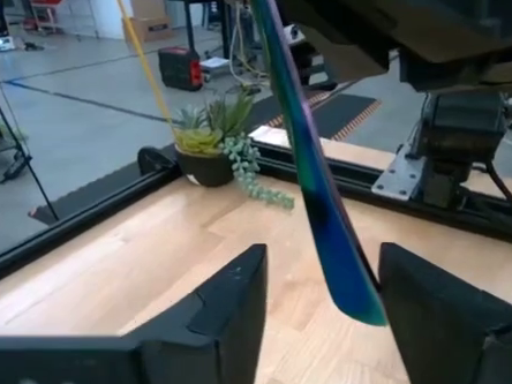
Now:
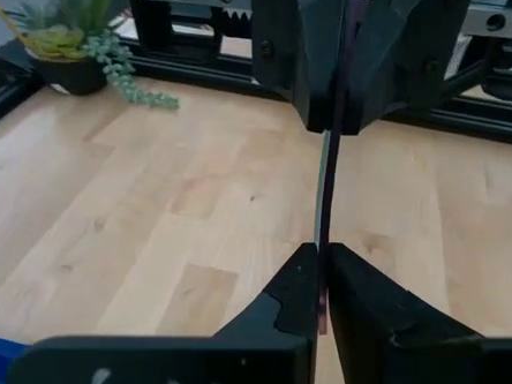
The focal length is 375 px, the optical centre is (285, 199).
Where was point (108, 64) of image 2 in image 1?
[238, 161]
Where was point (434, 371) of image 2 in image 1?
on the gripper
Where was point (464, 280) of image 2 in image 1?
out of view
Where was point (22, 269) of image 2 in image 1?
hidden
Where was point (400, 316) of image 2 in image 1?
on the gripper
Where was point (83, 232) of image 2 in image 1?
hidden
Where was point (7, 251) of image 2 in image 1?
[105, 322]
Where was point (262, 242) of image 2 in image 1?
[360, 371]
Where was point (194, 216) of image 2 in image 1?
[288, 322]
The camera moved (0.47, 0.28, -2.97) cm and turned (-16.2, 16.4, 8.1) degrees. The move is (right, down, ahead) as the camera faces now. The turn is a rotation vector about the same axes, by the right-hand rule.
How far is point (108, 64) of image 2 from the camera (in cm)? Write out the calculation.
Same point in image 1: (238, 161)
Lens distortion: small
Corrected for the turn = (238, 161) rotated by (16.2, -16.4, -8.1) degrees = (99, 55)
Shift in x = 99 − 108 = -9 px, too small to triangulate
Depth ≈ 48.2 cm
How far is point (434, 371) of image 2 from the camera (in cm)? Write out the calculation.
Same point in image 1: it moves with the camera, so can't triangulate
Depth ≈ 4.4 cm
